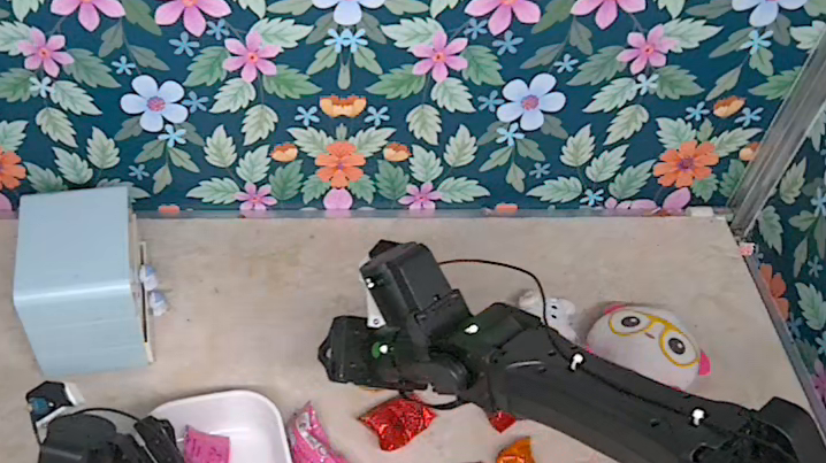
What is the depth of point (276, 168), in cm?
120.3
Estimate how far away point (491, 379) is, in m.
0.646
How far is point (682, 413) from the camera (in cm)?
54.5
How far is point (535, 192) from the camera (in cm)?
123.2
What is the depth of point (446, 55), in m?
1.069
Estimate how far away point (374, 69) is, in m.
1.083
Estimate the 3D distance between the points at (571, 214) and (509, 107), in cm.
23.1
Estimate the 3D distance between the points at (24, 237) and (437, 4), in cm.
56.5
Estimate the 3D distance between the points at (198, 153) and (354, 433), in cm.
45.4
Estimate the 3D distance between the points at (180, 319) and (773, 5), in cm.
82.7
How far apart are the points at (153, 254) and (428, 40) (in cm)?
46.6
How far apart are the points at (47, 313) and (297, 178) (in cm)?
42.9
